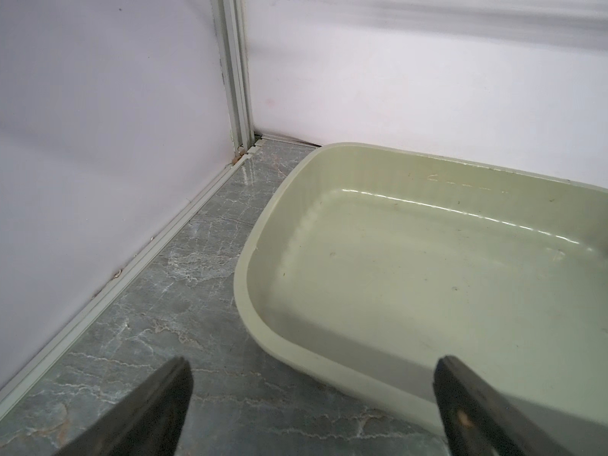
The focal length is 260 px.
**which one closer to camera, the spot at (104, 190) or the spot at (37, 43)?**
The spot at (37, 43).

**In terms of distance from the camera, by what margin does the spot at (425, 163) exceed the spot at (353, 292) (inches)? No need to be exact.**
About 2 in.

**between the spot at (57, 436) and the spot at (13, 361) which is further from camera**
The spot at (13, 361).

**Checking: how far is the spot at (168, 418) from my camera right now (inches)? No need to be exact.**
About 3 in.

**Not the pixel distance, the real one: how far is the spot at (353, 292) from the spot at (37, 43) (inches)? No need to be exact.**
About 13 in.

